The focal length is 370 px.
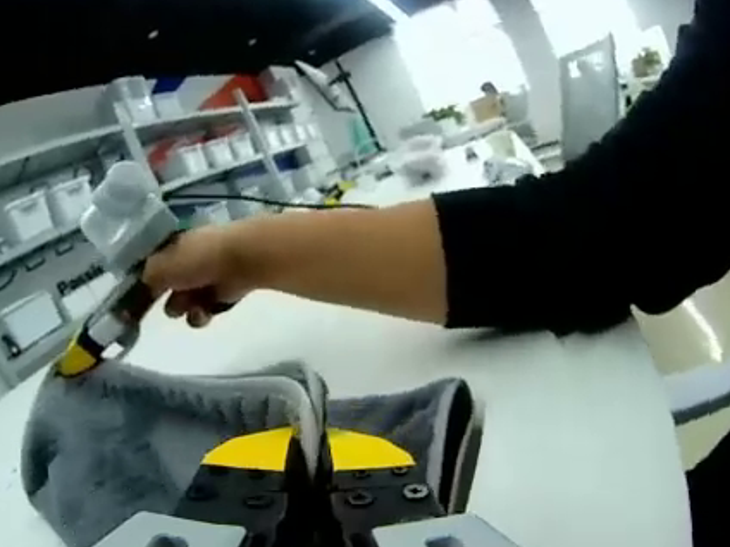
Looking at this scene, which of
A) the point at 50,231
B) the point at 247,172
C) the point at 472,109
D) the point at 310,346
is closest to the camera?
the point at 310,346

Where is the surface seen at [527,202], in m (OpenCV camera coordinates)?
(0.123, -0.051, 0.250)

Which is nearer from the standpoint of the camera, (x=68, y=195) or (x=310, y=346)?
(x=310, y=346)

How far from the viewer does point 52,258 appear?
1.94m

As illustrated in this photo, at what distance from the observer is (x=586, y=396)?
7.14 inches

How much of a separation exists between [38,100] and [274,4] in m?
2.51

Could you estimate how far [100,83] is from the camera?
2.43 metres

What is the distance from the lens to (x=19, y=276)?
66.07 inches

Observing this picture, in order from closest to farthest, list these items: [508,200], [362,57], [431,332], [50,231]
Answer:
1. [508,200]
2. [431,332]
3. [50,231]
4. [362,57]

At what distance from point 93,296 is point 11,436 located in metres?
2.02

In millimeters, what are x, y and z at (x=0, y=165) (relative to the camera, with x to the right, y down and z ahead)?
(-2041, -632, 1229)

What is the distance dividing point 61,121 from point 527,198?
340.5cm

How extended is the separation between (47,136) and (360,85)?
14.633 feet

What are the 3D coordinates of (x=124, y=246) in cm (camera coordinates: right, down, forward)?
(-18.1, -2.0, 23.5)

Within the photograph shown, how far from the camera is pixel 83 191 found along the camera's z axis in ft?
5.66

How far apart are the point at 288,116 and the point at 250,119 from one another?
1314 millimetres

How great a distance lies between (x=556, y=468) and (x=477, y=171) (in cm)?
87.0

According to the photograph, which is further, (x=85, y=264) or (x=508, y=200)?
(x=85, y=264)

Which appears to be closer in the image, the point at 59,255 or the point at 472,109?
the point at 59,255

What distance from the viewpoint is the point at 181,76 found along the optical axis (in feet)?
11.18

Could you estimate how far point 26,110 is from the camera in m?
1.76

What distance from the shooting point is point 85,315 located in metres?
1.83

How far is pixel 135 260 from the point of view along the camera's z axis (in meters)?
0.25
